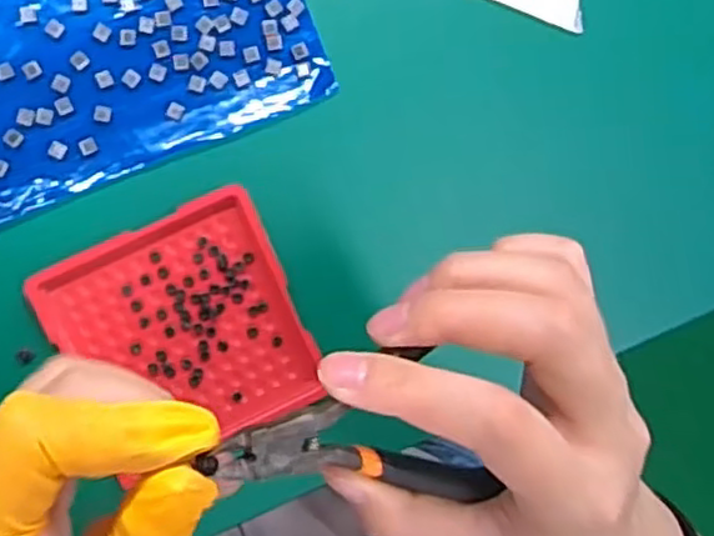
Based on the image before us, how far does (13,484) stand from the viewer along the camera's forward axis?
0.17 m

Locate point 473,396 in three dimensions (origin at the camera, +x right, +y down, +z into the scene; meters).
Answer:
(0.028, 0.031, 0.199)

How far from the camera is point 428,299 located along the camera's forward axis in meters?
0.21

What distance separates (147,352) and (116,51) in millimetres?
129

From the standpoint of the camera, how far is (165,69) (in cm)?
33.8

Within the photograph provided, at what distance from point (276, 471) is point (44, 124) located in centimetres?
20.5

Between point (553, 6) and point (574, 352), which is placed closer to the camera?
point (574, 352)

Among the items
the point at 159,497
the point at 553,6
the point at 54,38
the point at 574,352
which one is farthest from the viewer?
the point at 553,6

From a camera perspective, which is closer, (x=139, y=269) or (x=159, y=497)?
(x=159, y=497)

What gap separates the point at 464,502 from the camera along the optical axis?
0.777 feet

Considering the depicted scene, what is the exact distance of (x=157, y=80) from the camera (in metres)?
0.34

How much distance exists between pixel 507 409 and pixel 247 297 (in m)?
0.18

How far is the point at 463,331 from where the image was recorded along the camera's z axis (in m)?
0.21

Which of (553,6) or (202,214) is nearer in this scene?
(202,214)

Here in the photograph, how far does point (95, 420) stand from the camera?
17.3 cm

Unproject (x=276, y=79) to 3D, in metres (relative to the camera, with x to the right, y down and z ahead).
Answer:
(-0.035, -0.083, 0.350)

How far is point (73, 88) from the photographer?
1.080 ft

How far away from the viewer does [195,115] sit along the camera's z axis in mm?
343

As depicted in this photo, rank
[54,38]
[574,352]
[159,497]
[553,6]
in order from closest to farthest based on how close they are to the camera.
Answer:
[159,497]
[574,352]
[54,38]
[553,6]

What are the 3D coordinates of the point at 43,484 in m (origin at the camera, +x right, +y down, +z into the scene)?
(-0.068, 0.047, 0.169)

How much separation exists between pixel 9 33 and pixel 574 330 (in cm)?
25.8

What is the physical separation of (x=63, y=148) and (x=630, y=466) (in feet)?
0.81
